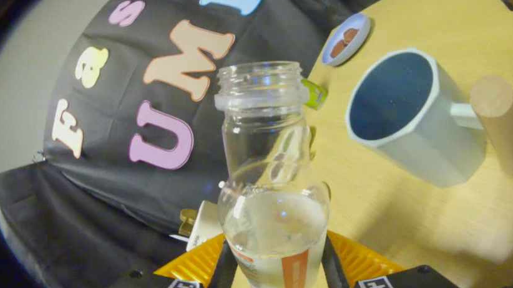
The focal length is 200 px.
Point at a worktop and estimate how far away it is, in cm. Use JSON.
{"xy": [427, 214], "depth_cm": 15.6}
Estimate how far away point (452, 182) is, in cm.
13.9
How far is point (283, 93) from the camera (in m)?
0.08
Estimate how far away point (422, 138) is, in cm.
10.0
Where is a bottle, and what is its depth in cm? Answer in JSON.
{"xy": [272, 182], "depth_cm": 9.1}
